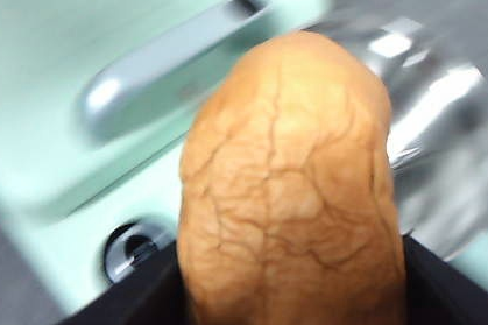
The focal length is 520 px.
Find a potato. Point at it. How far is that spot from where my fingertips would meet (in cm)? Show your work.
Where the fingertips would meet: at (295, 254), depth ≈ 12.3 cm
Potato: at (290, 253), depth ≈ 9.7 cm
Ahead = object depth − fingertip depth = 9.7 − 12.3 = -2.6 cm
Right of the fingertips ≈ -0.1 cm
Down from the fingertips ≈ -0.6 cm
Distance = √(ahead² + right² + down²) = √((-2.6)² + (-0.1)² + (-0.6)²) = 2.7 cm
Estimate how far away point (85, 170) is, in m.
0.294
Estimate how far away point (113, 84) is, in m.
0.278
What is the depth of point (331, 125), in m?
0.101
